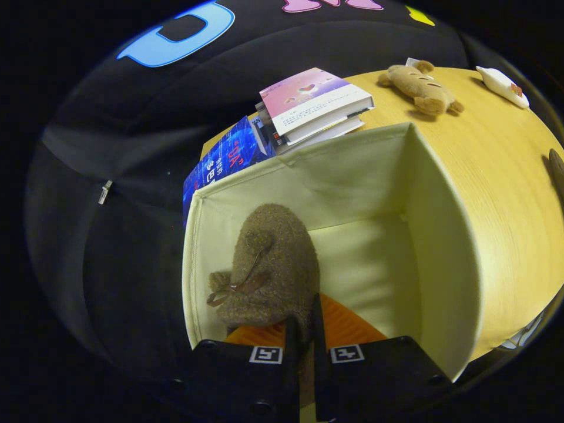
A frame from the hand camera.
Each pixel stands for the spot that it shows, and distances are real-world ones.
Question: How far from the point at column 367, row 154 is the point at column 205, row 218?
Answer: The distance of the point at column 205, row 218 from the point at column 367, row 154 is about 16.5 cm.

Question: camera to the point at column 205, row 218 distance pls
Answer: The camera sees the point at column 205, row 218 at a depth of 18.7 cm.

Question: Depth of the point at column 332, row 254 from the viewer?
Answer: Seen from the camera, the point at column 332, row 254 lies at a depth of 25.6 cm.

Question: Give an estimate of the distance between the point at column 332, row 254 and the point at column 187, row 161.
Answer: The point at column 332, row 254 and the point at column 187, row 161 sit about 74.1 cm from each other.

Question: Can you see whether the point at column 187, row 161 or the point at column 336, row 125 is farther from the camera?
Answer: Of the point at column 187, row 161 and the point at column 336, row 125, the more remote from the camera is the point at column 187, row 161.

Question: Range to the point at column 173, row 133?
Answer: From the viewpoint of this photo, the point at column 173, row 133 is 58.3 cm away.

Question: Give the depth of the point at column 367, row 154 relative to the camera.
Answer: From where the picture was taken, the point at column 367, row 154 is about 13.7 cm away.

